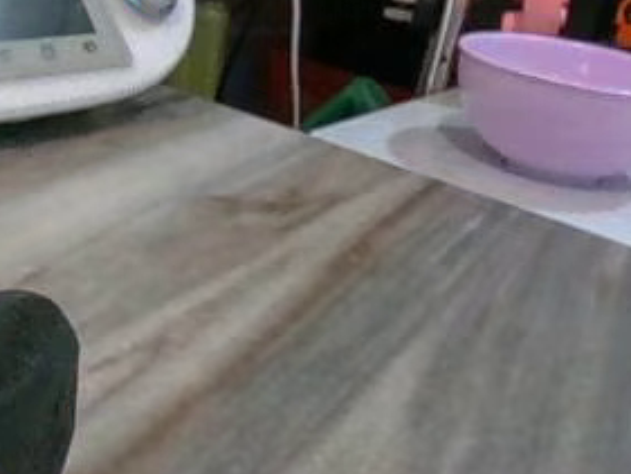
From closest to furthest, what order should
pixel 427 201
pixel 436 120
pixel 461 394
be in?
pixel 461 394 < pixel 427 201 < pixel 436 120

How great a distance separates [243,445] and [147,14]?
0.316 m

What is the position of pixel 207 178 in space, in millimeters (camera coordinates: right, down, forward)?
(-51, -28, 440)

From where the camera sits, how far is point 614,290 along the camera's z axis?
1.288 ft

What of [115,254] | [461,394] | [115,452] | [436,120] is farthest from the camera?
[436,120]

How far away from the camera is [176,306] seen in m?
0.316

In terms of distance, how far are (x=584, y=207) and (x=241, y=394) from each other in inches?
11.68

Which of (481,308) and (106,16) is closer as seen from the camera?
(481,308)

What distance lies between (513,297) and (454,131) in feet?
0.873

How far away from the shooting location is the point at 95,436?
241 mm

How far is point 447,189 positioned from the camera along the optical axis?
1.586 feet

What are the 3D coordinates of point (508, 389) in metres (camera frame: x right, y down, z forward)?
(0.065, 0.051, 0.299)

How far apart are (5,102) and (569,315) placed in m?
0.266

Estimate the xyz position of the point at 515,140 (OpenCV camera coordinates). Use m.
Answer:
(0.116, -0.056, 0.528)

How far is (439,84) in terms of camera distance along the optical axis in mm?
724

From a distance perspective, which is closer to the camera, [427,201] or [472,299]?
[472,299]

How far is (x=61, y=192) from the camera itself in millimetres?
395

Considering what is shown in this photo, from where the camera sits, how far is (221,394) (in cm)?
26.9

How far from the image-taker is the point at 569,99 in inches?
19.41

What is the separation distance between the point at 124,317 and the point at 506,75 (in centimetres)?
28.9

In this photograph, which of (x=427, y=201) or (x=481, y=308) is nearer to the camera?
(x=481, y=308)

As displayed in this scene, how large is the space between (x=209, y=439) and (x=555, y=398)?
12.0 cm

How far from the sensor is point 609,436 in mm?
281
